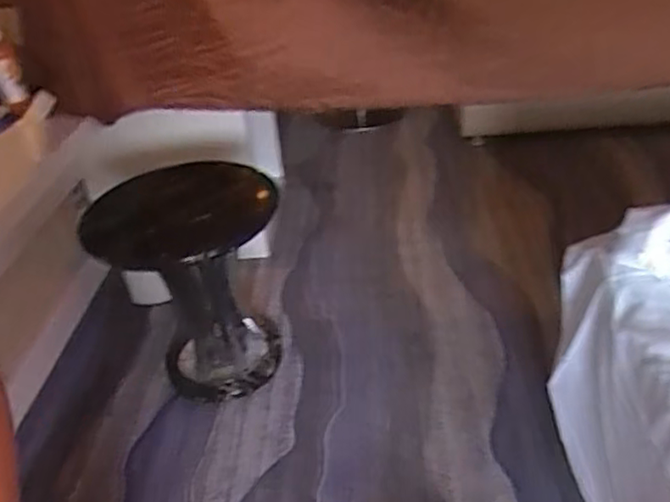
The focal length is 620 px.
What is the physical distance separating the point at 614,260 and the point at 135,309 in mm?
1389

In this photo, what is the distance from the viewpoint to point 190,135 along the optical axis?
75.90 inches

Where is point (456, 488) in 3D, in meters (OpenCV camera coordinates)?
(0.276, 0.539, 1.394)

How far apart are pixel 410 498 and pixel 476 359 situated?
0.452 m

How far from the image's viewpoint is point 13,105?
149.2 centimetres

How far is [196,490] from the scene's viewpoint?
1.418 meters

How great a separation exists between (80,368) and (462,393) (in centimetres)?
105.6

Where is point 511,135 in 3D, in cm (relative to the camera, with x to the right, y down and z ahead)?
(77.2, -50.6, 268.6)

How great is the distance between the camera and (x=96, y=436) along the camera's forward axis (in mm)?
1553

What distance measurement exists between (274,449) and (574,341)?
74.3 centimetres

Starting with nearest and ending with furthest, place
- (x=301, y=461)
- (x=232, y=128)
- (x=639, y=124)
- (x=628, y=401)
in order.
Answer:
1. (x=628, y=401)
2. (x=301, y=461)
3. (x=232, y=128)
4. (x=639, y=124)

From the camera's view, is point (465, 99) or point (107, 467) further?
point (465, 99)

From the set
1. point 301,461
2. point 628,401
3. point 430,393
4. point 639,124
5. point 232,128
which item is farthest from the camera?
point 639,124

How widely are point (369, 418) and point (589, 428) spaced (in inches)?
21.18

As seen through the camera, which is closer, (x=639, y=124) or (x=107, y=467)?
(x=107, y=467)

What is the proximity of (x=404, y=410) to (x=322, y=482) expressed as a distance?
11.86 inches

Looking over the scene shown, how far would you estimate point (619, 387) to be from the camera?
1113 mm

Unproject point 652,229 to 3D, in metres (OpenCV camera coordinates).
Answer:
(0.576, -0.039, 1.115)

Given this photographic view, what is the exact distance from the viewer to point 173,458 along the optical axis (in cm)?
149.1

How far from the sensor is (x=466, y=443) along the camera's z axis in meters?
1.482

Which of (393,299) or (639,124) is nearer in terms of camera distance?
(393,299)

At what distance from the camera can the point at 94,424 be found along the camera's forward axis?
5.163 feet

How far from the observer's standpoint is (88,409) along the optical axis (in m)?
1.639
